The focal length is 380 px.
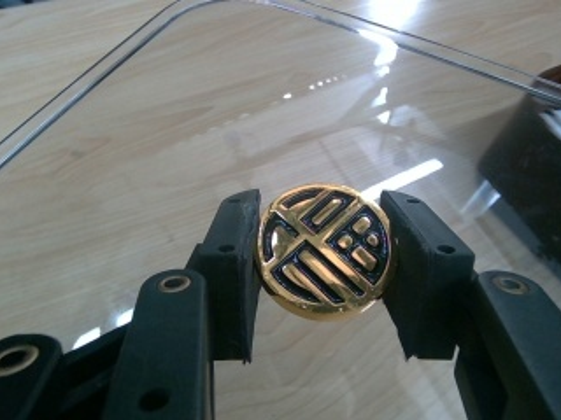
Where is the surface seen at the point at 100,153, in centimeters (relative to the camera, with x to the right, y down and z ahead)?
(-11.5, -3.6, 24.4)

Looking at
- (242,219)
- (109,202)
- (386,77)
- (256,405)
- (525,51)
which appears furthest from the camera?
(525,51)

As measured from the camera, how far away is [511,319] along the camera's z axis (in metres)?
0.060

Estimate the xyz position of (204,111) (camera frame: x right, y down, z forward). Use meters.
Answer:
(-0.054, -0.070, 0.269)

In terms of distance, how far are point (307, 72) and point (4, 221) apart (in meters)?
0.227

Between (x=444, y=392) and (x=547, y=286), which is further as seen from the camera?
(x=547, y=286)

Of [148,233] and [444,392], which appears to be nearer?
[444,392]

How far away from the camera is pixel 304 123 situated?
26.7 centimetres

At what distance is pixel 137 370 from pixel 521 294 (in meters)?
0.064

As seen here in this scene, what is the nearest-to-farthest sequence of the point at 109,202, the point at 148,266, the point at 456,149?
the point at 148,266
the point at 109,202
the point at 456,149

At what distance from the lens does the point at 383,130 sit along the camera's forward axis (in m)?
0.266

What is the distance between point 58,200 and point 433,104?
0.864 ft

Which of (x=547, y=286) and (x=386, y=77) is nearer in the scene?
(x=547, y=286)

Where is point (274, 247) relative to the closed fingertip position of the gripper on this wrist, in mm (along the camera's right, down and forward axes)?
(-12, 2, -19)

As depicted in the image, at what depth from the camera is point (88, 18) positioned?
331mm

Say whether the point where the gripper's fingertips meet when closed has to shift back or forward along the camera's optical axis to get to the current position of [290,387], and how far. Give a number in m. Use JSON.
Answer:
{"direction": "forward", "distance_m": 0.057}

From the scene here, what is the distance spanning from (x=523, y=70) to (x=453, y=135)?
0.113 m

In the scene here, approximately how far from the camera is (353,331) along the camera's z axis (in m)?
0.185

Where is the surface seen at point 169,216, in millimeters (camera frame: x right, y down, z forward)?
(-64, 4, 218)

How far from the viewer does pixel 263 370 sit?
6.84 inches

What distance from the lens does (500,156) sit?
8.51 inches

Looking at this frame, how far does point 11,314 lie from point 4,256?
0.115 feet

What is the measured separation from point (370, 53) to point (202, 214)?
8.09 inches

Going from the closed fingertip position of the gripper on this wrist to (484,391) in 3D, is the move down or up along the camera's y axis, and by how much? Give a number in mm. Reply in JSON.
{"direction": "down", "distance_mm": 23}

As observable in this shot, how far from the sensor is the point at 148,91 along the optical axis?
0.915 ft

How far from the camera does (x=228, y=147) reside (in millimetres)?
250

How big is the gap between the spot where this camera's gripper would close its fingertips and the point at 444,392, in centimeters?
11.5
